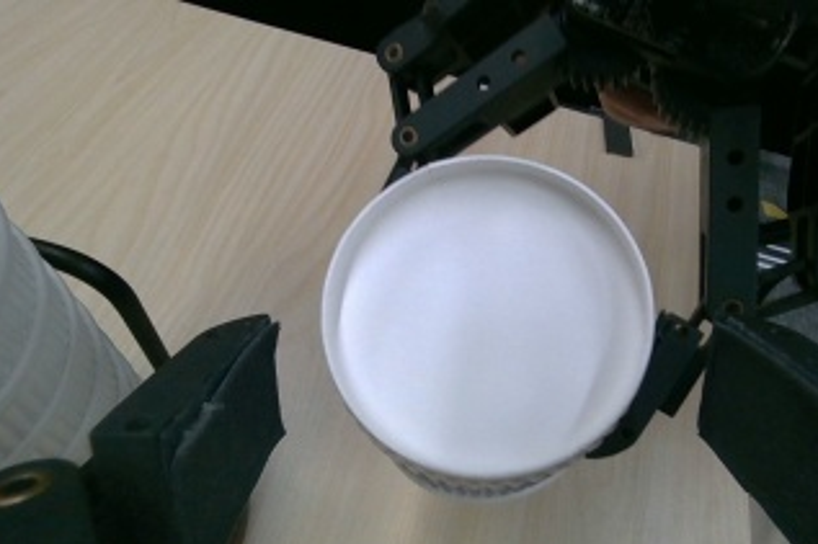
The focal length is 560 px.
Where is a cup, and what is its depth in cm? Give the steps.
Position in the image: (491, 315)
Edges: (365, 426), (613, 209)
Size in the image = √((613 - 365)² + (426 - 209)²) = 330 px
Actual size ≈ 5.7 cm
Depth = focal length × actual size / size in the image = 560 × 5.7 / 330 = 9.7 cm
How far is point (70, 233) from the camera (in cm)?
30.8
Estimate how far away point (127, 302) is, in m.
0.161
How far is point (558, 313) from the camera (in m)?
0.097
